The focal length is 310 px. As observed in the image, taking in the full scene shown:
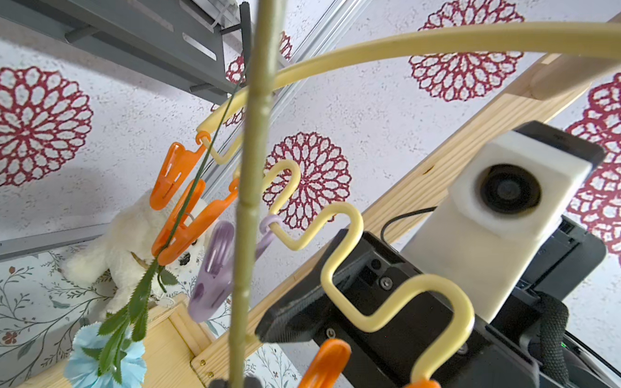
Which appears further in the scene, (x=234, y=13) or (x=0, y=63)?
(x=234, y=13)

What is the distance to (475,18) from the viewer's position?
0.656 m

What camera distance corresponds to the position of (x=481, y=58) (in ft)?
2.151

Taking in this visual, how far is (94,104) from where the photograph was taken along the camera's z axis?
0.374 m

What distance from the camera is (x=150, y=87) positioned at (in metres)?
0.437

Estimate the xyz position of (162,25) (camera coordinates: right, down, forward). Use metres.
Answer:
(-0.143, -0.152, 0.290)

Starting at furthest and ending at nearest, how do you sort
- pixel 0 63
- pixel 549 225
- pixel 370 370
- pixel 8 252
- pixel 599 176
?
pixel 599 176
pixel 8 252
pixel 0 63
pixel 370 370
pixel 549 225

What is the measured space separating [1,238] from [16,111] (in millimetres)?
195

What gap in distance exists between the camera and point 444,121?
0.673m

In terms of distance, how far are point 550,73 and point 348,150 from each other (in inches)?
16.26

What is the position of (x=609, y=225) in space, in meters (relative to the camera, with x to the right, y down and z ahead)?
(0.467, 0.052, 0.624)

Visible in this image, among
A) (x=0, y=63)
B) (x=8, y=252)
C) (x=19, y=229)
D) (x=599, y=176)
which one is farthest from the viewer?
(x=599, y=176)

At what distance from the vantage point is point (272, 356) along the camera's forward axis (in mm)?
632

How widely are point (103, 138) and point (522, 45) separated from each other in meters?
0.484

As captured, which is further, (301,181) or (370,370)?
(301,181)

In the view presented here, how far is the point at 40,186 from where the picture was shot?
0.385m

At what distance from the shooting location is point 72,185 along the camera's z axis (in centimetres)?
43.3

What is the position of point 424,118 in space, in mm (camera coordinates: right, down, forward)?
(208, -134, 681)

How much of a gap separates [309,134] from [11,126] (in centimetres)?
54.6

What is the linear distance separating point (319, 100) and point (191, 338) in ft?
1.722

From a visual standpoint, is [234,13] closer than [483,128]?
No

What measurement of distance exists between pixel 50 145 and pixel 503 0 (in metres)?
0.760

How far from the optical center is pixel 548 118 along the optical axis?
1.156ft
